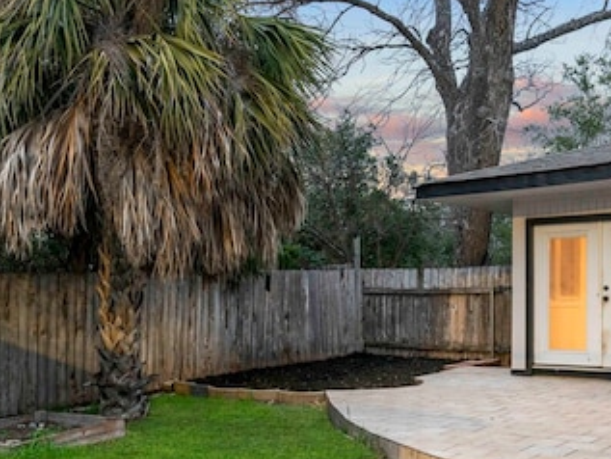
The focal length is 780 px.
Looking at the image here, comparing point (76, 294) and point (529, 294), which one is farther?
point (529, 294)

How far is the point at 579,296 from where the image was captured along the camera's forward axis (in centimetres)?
1026

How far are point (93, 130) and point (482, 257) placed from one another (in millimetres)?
10941

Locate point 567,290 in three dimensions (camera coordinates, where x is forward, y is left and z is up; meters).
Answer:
(10.37, -3.41, -0.81)

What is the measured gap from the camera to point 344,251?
17.5m

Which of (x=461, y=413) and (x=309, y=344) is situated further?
(x=309, y=344)

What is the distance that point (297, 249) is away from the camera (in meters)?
14.9

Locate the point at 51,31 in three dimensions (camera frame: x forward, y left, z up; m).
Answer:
(6.41, 2.09, 1.61)

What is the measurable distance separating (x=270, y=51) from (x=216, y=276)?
3905 mm

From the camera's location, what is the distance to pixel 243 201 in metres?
7.39

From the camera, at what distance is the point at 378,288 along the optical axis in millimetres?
13482

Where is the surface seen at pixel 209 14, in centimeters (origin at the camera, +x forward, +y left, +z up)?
(714, 88, 192)

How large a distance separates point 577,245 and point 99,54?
6661 mm

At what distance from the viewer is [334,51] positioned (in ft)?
26.2

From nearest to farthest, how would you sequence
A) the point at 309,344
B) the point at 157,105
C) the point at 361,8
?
the point at 157,105
the point at 309,344
the point at 361,8

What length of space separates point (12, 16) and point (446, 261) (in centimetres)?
1443

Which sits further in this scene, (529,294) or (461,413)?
(529,294)

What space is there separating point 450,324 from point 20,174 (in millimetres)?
8292

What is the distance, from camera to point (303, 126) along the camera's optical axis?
7593mm

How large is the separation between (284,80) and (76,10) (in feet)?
6.62

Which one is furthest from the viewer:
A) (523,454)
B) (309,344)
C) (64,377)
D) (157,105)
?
(309,344)

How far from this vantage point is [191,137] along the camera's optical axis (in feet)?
21.9

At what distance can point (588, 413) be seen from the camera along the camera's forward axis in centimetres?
704
